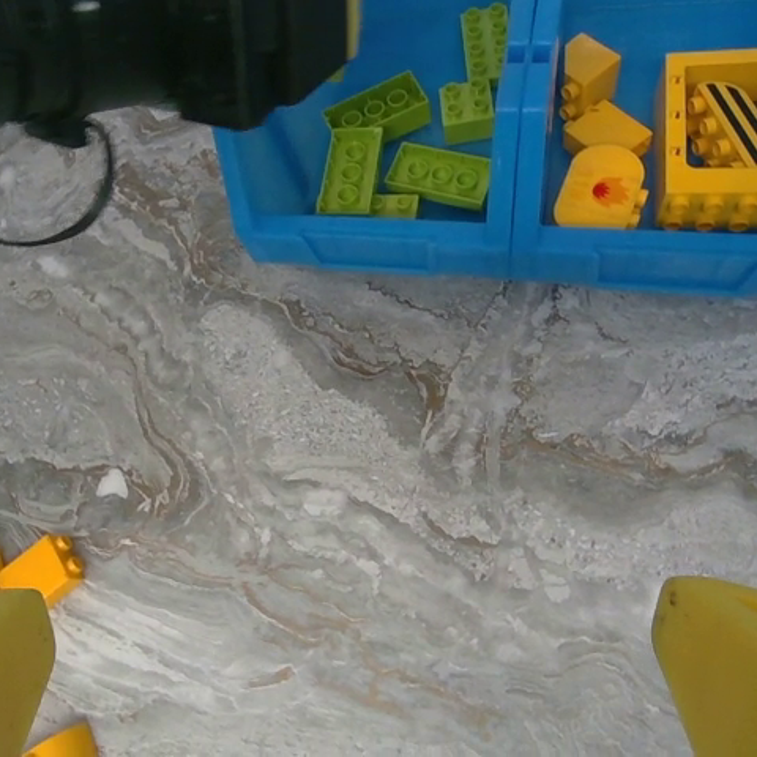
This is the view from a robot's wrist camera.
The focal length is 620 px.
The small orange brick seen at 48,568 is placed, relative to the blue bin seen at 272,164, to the left in this shot.
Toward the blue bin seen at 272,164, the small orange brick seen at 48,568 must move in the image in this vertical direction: up.
